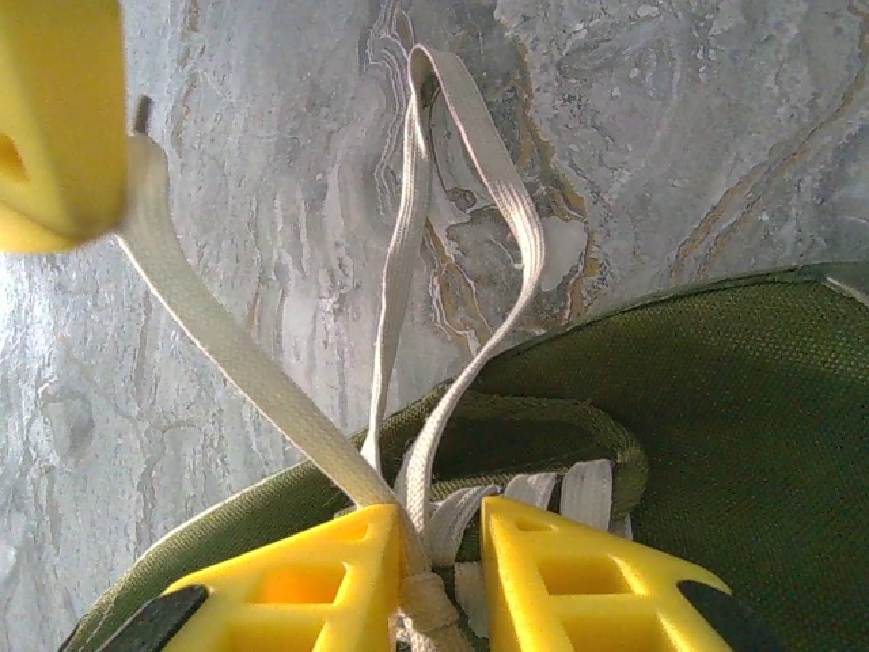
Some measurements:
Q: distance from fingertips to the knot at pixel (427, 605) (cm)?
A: 1.3 centimetres.
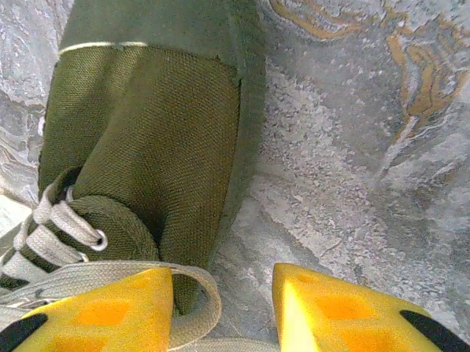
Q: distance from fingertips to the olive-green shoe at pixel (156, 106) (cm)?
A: 5.8 centimetres.
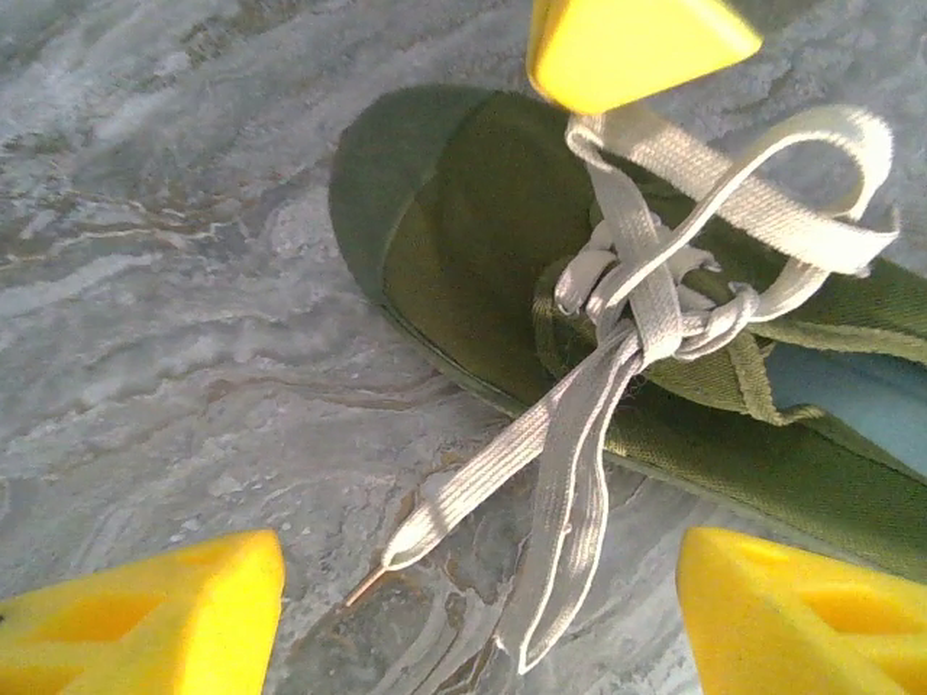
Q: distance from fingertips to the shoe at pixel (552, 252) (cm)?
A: 10.0 centimetres.
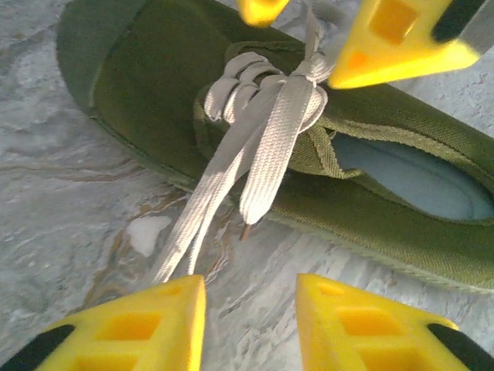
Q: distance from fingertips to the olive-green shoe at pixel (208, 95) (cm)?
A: 8.6 centimetres.
